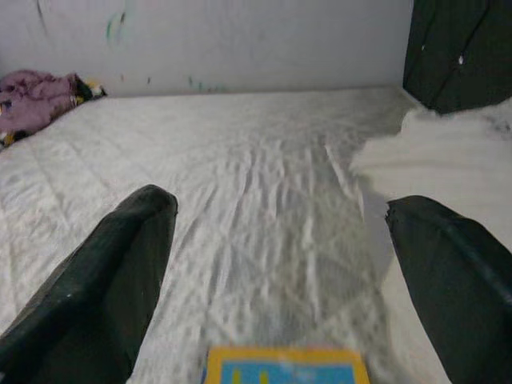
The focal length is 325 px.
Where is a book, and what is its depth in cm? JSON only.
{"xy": [283, 367], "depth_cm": 33.5}
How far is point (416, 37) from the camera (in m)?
1.062
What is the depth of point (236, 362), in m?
0.340
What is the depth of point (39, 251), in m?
0.526
